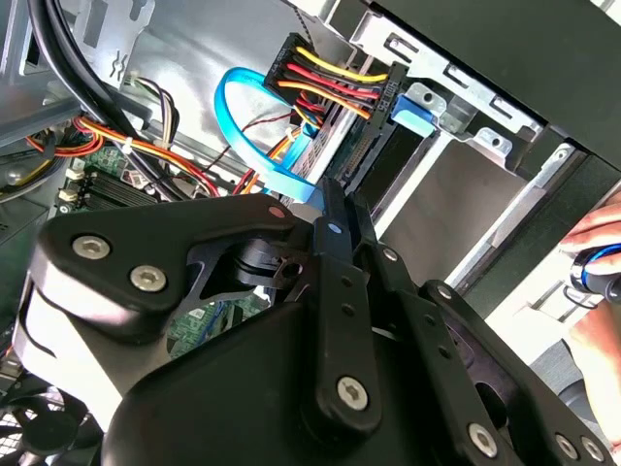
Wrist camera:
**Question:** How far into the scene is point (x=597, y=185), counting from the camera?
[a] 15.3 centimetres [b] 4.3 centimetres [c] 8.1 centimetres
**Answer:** a

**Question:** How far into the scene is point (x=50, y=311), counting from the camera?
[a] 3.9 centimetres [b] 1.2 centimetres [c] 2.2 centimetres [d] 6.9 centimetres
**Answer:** d

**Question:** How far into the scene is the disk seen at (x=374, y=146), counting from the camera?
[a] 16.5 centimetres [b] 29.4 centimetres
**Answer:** a

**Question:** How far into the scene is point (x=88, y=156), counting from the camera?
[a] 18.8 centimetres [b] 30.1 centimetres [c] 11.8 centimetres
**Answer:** b

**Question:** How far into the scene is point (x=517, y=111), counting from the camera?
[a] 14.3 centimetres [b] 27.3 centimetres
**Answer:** a

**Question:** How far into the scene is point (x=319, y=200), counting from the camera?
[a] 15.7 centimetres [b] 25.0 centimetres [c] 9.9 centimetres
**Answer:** a

